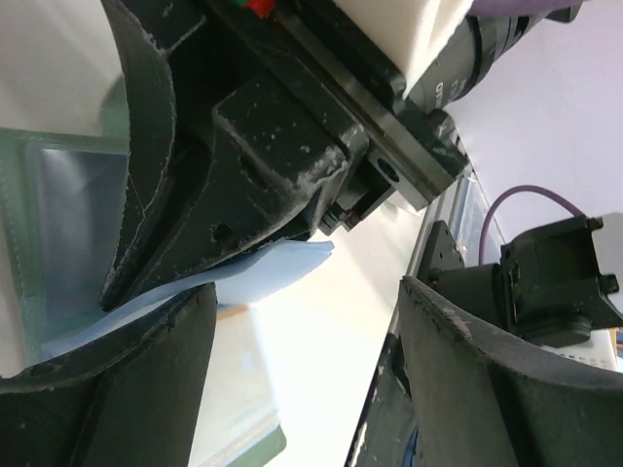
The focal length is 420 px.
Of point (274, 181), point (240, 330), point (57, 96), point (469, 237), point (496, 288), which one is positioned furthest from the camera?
point (469, 237)

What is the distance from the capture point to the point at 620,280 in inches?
10.96

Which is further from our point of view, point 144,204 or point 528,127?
point 528,127

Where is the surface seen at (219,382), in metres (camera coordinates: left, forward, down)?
(0.043, 0.197, 0.070)

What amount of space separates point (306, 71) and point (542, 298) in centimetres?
29.4

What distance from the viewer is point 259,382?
0.217m

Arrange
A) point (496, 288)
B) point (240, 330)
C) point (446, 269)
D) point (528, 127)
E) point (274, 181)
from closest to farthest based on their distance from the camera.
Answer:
1. point (274, 181)
2. point (240, 330)
3. point (496, 288)
4. point (446, 269)
5. point (528, 127)

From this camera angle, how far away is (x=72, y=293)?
147 millimetres

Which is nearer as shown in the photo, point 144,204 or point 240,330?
point 144,204

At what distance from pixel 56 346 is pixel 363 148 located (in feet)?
0.417

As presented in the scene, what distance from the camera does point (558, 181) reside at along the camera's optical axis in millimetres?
598

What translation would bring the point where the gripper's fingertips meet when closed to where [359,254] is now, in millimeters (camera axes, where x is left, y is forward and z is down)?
(-39, 173, -3)

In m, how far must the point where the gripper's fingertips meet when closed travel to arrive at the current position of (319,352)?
0.124

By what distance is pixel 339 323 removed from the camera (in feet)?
0.929

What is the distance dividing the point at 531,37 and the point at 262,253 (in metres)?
0.526

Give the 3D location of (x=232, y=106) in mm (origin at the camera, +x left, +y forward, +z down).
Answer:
(14, 75, -23)

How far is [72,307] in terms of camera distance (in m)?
0.147

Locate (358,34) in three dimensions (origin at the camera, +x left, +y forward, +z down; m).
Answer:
(-0.009, 0.078, -0.037)

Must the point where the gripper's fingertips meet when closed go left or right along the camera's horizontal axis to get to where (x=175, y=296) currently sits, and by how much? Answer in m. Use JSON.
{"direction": "left", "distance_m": 0.038}

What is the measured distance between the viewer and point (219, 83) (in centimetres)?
8.7

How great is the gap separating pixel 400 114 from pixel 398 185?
0.014 m

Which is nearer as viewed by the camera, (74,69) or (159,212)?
(159,212)

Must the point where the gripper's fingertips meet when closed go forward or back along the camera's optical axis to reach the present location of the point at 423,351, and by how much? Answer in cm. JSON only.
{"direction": "back", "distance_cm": 3.5}

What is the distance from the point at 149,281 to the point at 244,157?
0.072 meters

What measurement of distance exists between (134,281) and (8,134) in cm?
7.2

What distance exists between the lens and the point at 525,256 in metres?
0.325

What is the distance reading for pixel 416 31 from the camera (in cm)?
7.3
